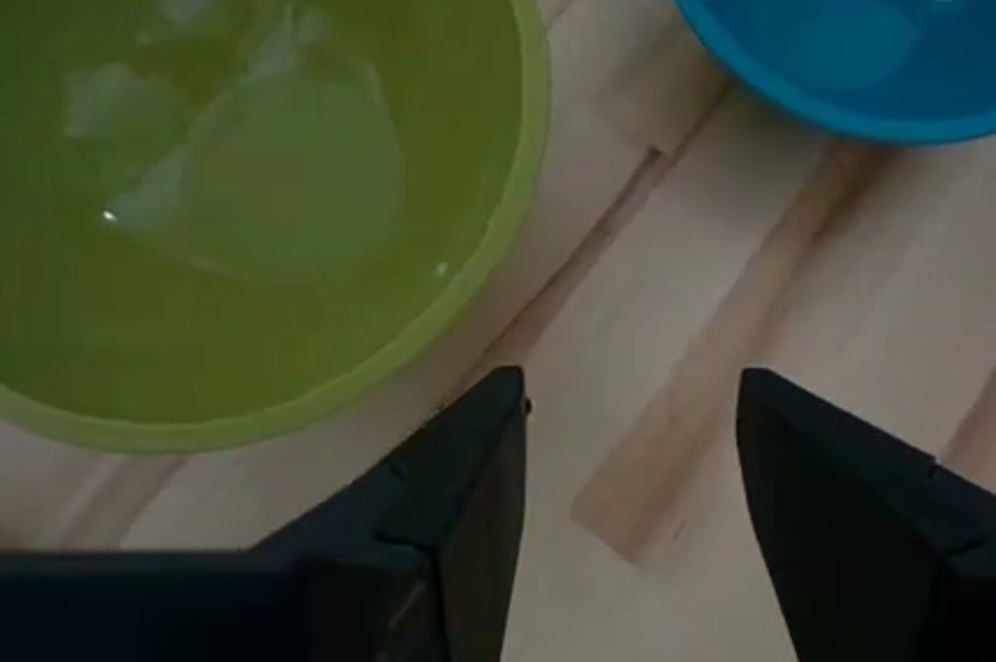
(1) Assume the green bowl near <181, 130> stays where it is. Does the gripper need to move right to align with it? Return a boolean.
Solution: False
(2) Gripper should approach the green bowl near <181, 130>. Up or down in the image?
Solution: up
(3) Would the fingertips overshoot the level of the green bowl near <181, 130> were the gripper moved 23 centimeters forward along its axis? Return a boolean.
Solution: True
